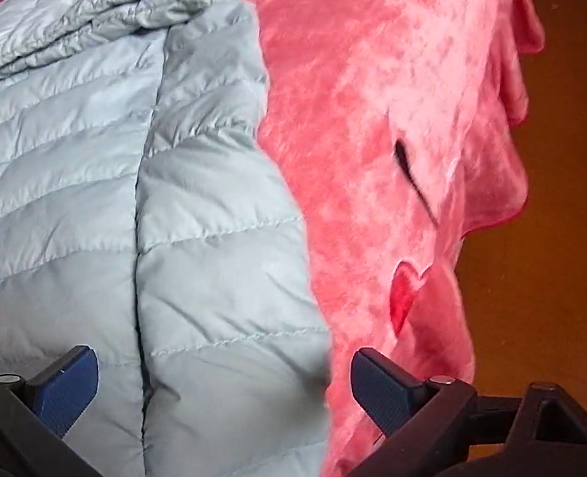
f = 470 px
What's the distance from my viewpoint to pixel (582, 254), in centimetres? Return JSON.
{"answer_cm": 65.8}
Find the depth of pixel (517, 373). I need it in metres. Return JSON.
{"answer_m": 0.609}
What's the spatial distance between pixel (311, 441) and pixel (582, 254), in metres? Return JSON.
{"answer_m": 0.672}
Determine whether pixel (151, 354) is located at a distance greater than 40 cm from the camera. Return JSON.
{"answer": false}
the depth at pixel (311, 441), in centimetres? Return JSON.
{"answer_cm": 17.6}
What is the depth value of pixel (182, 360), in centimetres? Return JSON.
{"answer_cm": 18.1}
